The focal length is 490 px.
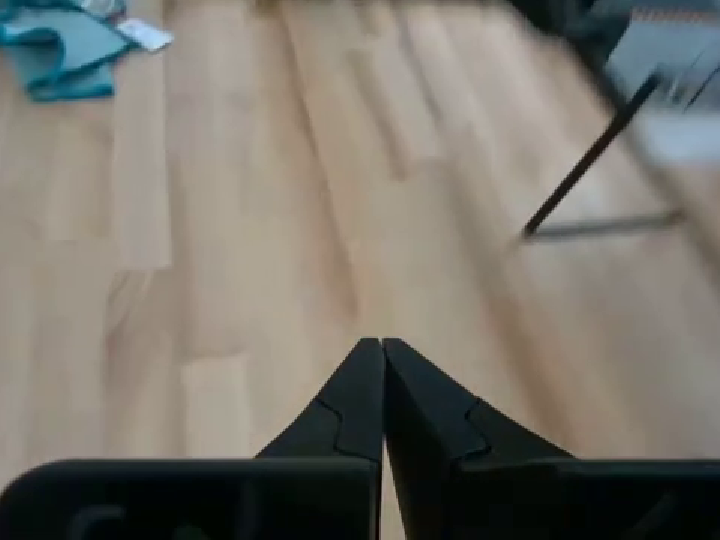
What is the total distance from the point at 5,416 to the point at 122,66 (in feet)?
1.15

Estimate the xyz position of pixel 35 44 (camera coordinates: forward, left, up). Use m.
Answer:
(0.455, 0.315, 0.219)

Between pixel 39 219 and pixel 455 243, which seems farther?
pixel 455 243

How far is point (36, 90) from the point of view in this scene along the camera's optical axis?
1.416 ft

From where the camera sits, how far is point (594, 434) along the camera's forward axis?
1.276 feet

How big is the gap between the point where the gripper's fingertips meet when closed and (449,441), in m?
0.05

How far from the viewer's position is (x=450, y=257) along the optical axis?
1.461 feet

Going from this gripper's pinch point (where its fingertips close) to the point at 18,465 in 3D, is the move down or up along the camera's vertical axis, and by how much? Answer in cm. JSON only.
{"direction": "down", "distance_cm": 9.6}

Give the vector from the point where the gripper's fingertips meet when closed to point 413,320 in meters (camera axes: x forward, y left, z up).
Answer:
(0.289, -0.037, -0.022)

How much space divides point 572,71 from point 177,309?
62.6cm

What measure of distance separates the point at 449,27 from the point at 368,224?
1.252 ft

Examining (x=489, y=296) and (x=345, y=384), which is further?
(x=489, y=296)

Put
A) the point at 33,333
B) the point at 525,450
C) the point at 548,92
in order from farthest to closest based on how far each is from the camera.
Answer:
the point at 548,92 > the point at 33,333 > the point at 525,450

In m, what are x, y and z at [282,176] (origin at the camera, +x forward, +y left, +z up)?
(0.444, 0.071, 0.086)

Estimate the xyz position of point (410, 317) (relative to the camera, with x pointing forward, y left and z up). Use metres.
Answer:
(0.399, -0.041, -0.039)

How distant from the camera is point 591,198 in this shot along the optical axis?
54.7cm

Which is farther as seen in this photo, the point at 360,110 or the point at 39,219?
the point at 360,110

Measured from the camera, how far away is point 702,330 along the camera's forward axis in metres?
0.48

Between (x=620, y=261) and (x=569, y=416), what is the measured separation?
0.20 m

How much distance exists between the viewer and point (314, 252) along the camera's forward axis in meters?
0.41

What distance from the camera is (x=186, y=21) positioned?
537 mm

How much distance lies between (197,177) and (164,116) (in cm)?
8.4

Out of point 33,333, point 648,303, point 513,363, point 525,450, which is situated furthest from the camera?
point 648,303

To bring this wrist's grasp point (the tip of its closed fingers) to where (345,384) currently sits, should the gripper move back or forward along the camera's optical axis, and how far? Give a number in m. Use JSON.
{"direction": "back", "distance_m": 0.029}

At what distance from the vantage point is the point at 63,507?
0.04 metres

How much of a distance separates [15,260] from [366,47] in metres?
0.44

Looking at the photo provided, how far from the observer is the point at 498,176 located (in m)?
0.52
